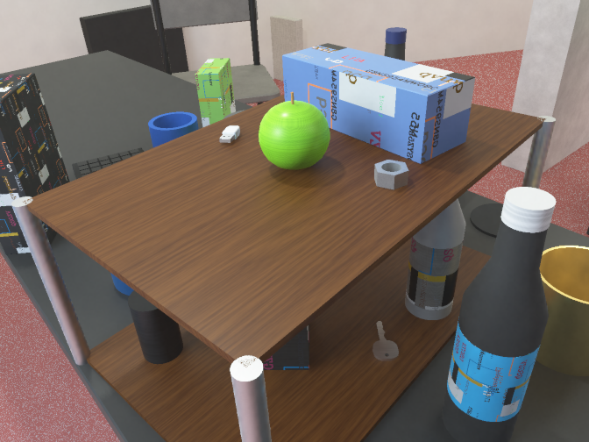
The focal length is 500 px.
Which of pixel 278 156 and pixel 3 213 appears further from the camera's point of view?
pixel 3 213

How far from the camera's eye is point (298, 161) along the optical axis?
430 millimetres

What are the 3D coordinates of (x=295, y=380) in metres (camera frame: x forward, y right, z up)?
(0.493, 0.001, -0.156)

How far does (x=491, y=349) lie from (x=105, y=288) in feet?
1.53

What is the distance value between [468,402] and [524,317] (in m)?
0.10

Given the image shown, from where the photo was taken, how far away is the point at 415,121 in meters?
0.44

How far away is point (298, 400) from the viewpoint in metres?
0.47

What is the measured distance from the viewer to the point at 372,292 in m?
0.60

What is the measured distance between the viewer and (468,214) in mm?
740

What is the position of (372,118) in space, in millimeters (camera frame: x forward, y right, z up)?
(478, 73, 97)

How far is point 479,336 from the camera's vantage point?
0.37 meters

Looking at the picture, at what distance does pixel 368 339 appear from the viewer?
0.53 metres

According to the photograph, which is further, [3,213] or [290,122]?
[3,213]

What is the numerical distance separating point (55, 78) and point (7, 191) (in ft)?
3.03

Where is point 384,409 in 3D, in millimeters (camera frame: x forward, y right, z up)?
(462, 82, -172)

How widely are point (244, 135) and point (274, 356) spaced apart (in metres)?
0.23

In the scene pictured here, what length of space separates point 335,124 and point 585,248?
0.28 m

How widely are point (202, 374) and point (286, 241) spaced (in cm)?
21.7

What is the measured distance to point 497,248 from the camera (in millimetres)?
350

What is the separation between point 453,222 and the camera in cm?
49.2
